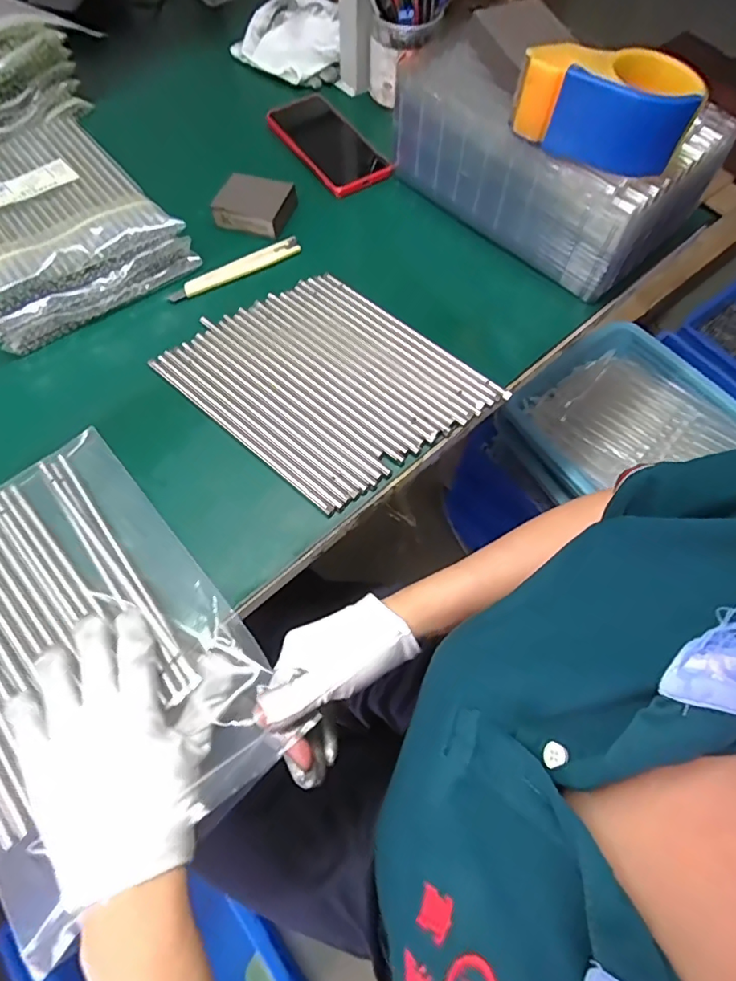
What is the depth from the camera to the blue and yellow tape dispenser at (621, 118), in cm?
44.3
